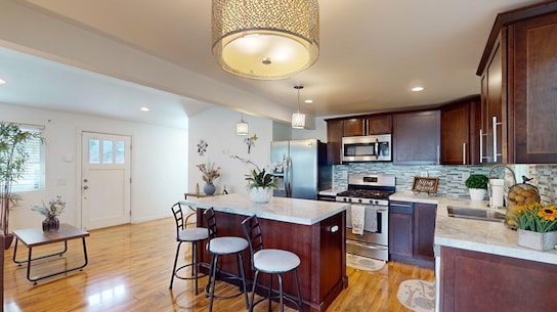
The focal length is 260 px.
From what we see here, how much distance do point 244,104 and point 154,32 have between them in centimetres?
168

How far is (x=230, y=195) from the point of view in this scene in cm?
357

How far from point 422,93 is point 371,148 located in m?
1.14

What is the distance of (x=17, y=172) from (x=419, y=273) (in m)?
6.27

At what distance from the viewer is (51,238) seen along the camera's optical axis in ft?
10.3

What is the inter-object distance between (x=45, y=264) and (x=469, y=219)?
504 centimetres

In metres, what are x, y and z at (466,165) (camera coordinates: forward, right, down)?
(3.84, 2.73, 0.14)

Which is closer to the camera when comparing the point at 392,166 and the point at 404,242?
the point at 404,242

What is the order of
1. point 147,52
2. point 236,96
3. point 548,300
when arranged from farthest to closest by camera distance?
point 236,96
point 147,52
point 548,300

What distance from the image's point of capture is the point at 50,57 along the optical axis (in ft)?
6.26

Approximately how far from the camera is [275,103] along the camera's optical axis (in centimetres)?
422

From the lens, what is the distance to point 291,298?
2410mm

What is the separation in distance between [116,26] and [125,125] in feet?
15.6

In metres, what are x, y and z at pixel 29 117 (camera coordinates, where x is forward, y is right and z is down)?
(4.62, -4.31, -0.67)

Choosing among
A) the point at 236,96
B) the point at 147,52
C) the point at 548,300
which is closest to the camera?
the point at 548,300

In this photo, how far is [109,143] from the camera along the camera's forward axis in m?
5.78

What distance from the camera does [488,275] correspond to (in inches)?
60.1

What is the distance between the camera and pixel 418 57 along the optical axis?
239 centimetres

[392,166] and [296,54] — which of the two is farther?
[392,166]

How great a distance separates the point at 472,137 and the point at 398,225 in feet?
4.99

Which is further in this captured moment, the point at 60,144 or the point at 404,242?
the point at 60,144

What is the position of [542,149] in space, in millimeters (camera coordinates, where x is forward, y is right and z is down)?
(1455, 1451, -32)

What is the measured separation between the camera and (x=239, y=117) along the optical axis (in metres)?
5.31
